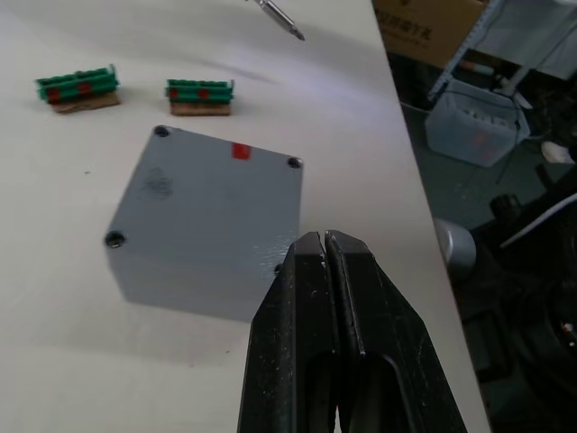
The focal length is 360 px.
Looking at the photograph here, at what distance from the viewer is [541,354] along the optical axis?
0.231 meters

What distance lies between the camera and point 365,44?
0.387 meters

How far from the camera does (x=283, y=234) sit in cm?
15.8

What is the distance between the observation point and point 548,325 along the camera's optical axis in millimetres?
238

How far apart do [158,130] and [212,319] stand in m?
0.101

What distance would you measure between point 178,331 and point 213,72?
0.212 meters

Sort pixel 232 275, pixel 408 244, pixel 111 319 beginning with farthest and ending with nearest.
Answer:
pixel 408 244, pixel 111 319, pixel 232 275

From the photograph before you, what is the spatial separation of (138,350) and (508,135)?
1.465m

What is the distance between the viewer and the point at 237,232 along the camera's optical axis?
155 mm

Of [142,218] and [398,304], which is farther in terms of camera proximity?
[142,218]

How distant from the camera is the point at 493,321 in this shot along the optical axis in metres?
0.272

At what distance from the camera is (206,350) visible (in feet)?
0.586

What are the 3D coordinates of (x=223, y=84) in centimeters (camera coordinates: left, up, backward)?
(5.0, 9.7, -26.4)

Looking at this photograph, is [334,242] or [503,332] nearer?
[334,242]

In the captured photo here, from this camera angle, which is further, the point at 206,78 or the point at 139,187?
the point at 206,78

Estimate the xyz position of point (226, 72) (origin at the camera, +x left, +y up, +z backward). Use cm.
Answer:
(5.3, 12.0, -30.0)

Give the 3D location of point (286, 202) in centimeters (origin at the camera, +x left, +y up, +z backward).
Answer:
(0.2, 0.6, -16.9)

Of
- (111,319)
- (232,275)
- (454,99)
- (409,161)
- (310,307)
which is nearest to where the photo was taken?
(310,307)

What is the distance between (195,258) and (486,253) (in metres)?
0.337

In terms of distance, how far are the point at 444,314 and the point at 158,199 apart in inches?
7.64

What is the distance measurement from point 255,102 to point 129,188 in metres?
0.162

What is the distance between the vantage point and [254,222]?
6.27 inches

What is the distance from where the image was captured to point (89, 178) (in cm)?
21.6
